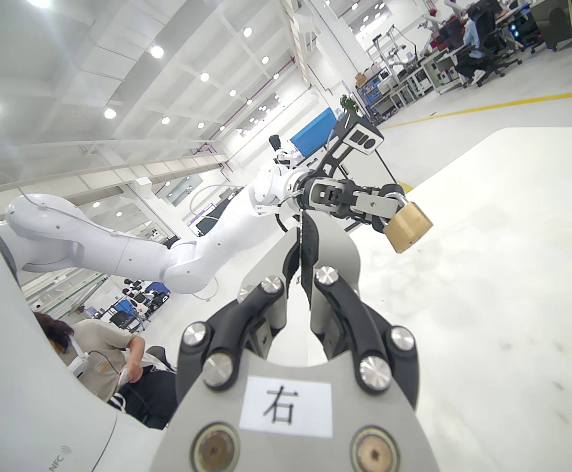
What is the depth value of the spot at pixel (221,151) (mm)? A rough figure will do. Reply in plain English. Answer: It's roughly 6900 millimetres from the lens.
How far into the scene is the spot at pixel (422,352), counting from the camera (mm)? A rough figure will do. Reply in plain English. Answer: I'd say 247 millimetres.
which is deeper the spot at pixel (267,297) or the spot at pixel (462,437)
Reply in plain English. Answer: Probably the spot at pixel (462,437).
